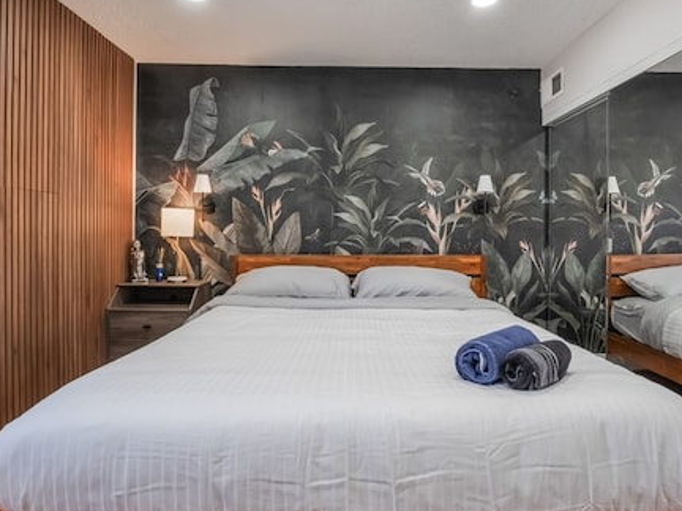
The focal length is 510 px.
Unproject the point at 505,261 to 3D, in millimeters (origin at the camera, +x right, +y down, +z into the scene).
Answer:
(1286, 41, 3930)

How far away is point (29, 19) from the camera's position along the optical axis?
265 cm

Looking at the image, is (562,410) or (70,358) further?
(70,358)

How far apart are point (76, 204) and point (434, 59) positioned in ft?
8.42

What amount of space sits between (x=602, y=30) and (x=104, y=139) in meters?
3.20

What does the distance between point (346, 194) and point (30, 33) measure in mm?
2147

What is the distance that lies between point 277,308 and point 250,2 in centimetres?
171

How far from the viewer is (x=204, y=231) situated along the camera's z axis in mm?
3910

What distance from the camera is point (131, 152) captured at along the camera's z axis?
12.7 feet

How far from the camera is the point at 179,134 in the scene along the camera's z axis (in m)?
3.89

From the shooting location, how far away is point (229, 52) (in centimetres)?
358

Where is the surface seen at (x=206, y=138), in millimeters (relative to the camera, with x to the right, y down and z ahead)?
(-1006, -887, 3869)

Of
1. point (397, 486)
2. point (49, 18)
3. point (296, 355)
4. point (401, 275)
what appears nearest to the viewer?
point (397, 486)

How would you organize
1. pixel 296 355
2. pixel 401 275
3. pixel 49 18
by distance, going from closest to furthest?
pixel 296 355 < pixel 49 18 < pixel 401 275

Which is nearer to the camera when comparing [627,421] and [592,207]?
[627,421]

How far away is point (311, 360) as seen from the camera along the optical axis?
1899mm

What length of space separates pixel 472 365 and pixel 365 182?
242cm

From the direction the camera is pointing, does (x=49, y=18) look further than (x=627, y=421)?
Yes

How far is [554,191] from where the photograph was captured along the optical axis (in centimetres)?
379

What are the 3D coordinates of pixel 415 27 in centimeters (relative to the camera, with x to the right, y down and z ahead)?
(46, -140, 306)

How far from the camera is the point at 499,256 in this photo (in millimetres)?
3924

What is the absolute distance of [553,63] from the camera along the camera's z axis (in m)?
3.59

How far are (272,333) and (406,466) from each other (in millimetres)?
1167
